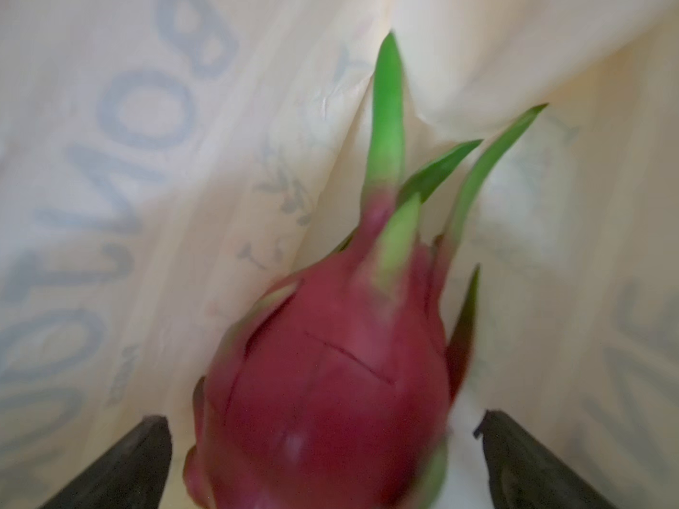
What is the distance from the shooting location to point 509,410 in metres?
0.124

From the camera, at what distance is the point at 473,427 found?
126mm

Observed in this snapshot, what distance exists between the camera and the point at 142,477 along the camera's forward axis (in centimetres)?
8.1

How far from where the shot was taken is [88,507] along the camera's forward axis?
0.062 metres
